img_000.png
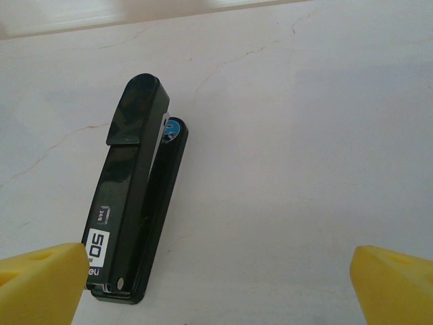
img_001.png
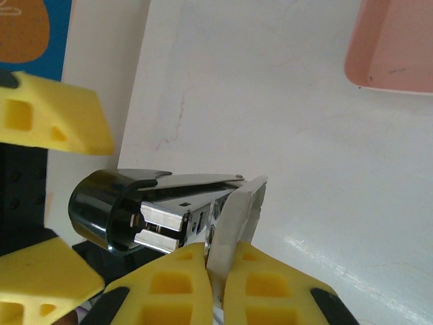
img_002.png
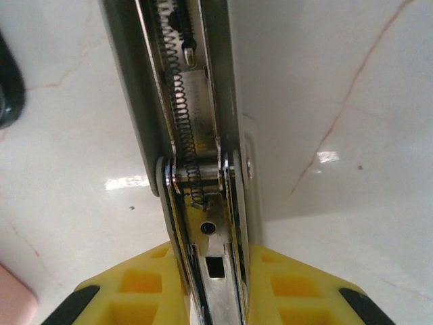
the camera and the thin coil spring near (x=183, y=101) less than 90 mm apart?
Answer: Yes
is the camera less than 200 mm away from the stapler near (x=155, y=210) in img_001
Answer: Yes
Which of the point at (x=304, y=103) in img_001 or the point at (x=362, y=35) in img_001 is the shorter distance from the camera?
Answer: The point at (x=362, y=35) in img_001
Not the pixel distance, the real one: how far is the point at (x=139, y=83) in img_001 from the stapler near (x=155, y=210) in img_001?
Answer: 546 mm
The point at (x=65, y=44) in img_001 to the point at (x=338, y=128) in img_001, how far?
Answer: 558 mm
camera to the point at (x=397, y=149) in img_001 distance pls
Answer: 238 mm
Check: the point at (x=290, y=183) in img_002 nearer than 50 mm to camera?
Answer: No
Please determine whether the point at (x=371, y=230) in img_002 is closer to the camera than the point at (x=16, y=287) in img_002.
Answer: Yes
